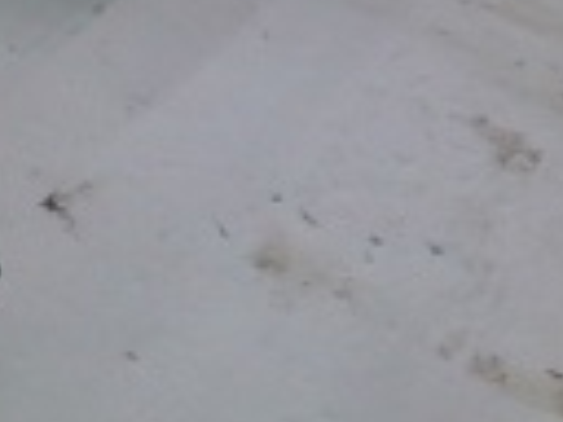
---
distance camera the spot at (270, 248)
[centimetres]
21.6 centimetres.
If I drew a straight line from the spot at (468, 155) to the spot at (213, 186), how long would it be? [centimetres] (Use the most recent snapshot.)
6.9 centimetres.
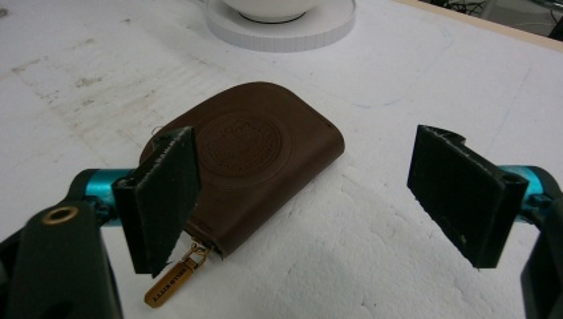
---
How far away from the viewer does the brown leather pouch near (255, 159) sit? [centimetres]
15.7 centimetres.
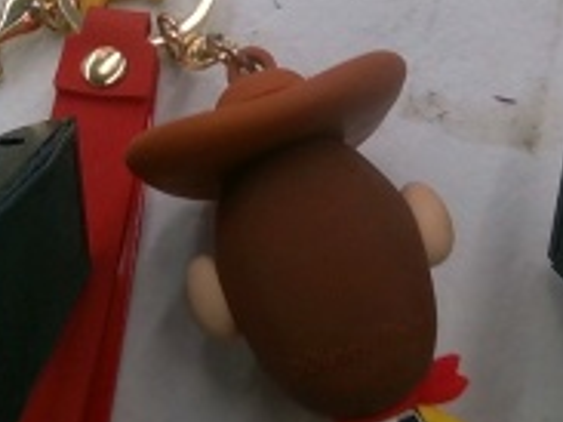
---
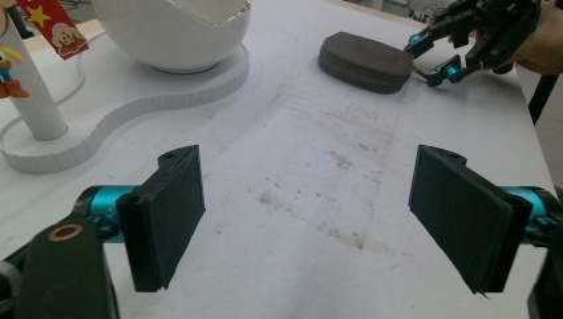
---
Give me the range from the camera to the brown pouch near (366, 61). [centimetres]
32.4 centimetres.
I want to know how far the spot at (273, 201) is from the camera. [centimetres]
19.9 centimetres.
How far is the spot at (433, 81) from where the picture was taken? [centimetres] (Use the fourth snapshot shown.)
35.3 centimetres.
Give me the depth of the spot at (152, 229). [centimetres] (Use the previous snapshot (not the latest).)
10.6 centimetres.
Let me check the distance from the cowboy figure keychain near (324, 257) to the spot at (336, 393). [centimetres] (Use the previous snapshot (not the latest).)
1.6 centimetres.
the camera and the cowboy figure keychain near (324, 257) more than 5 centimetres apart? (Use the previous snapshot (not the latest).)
Yes.
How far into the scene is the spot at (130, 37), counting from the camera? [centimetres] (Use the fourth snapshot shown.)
23.1 centimetres.
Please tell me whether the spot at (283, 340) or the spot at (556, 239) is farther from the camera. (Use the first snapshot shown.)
The spot at (556, 239).
